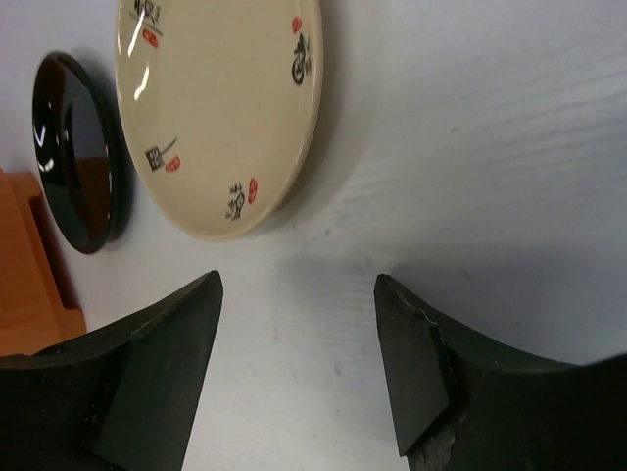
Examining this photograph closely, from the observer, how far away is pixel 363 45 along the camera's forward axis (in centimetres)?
13.5

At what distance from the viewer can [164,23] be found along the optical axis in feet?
0.657

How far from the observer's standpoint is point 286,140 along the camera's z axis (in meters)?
0.161

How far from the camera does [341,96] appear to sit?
145 millimetres

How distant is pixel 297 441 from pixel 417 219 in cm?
13.9

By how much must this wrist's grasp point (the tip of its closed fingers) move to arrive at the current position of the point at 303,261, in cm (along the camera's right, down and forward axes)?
(0.1, -0.7, 2.6)

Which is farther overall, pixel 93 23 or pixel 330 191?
pixel 93 23

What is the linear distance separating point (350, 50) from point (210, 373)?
0.674 feet

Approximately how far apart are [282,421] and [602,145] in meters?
0.188

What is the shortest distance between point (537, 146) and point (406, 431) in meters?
0.087

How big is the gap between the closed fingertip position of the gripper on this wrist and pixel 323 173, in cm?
4.7

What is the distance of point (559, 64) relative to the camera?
0.329 feet

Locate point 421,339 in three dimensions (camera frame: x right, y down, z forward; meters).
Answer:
(0.025, 0.023, 0.088)

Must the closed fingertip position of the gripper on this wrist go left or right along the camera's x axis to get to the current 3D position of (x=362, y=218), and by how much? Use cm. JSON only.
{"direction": "right", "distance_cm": 2.5}

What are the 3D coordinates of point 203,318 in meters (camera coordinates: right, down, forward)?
(-0.036, 0.025, 0.126)

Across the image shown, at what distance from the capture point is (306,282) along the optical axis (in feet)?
0.577

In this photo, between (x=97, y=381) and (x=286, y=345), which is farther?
(x=286, y=345)

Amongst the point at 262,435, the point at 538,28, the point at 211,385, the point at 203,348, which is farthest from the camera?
the point at 211,385

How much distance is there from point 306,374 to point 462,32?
15.5 cm

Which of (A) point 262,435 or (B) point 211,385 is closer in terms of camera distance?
(A) point 262,435

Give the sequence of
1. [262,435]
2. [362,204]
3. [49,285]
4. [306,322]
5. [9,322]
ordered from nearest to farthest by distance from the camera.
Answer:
[362,204], [306,322], [262,435], [9,322], [49,285]

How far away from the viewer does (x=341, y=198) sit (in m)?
0.154

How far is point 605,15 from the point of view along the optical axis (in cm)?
9.3

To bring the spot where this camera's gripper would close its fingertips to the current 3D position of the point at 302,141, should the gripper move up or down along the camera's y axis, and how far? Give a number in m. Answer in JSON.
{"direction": "up", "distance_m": 0.054}

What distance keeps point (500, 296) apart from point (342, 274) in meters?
0.062

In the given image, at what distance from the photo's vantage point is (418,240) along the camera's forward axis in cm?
13.6

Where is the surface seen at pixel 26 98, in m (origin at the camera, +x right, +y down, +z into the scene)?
(-0.289, -0.144, 0.383)
